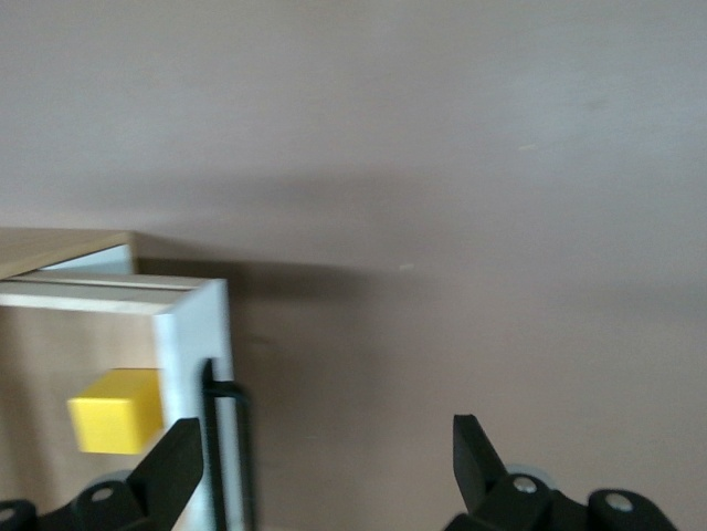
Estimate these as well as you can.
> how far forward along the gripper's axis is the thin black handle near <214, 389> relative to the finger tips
approximately 167 millimeters
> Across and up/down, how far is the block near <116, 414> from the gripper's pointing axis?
178 millimeters to the left and 77 millimeters down
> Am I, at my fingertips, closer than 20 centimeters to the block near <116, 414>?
no
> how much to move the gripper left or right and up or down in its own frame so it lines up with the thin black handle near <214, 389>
99 millimeters to the left and 56 millimeters down
